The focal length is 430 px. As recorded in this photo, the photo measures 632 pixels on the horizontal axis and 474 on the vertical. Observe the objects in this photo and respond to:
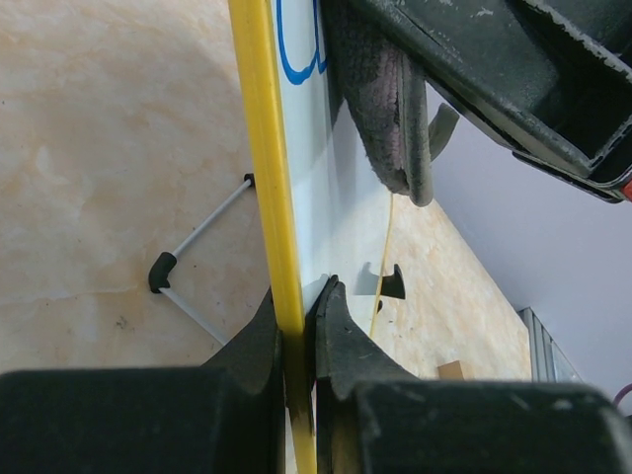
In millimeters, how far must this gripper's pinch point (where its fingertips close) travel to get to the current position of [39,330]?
132

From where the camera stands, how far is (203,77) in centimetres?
38.2

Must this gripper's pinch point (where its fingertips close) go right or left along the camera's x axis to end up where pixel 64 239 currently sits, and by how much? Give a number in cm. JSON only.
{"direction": "left", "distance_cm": 12.8}

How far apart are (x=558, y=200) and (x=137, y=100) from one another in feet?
2.159

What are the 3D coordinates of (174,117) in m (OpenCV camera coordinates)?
(-0.111, -0.093, 0.328)

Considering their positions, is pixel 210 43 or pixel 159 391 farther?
pixel 210 43

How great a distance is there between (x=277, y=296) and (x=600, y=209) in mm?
744

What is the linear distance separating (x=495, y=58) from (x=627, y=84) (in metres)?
0.033

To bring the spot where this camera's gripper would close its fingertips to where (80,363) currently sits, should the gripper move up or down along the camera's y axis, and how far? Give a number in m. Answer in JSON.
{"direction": "down", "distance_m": 0.041}

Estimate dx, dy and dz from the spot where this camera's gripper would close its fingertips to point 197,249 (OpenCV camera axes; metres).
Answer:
(-0.075, -0.011, 0.135)

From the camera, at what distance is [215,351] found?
8.7cm

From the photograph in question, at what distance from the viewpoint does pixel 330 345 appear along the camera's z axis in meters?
0.091

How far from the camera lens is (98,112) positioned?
0.275 metres

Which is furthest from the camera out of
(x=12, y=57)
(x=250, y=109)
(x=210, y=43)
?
(x=210, y=43)

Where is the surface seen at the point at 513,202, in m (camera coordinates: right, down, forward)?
(0.333, -0.057, 0.730)

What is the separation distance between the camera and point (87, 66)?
28.5cm

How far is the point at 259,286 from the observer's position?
0.311 metres

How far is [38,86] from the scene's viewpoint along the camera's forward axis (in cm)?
25.0

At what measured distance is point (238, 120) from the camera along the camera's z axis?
1.282ft

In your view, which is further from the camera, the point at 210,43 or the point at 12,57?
the point at 210,43

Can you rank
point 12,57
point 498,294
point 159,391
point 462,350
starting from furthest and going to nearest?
point 498,294 > point 462,350 > point 12,57 > point 159,391

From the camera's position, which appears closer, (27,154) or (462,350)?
(27,154)

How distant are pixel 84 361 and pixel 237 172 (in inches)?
7.78

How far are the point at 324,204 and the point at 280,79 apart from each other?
53 millimetres

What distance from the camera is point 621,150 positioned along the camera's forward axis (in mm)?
110

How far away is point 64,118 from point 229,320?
16.2 cm

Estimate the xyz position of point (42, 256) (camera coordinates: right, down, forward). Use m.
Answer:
(-0.137, 0.010, 0.208)
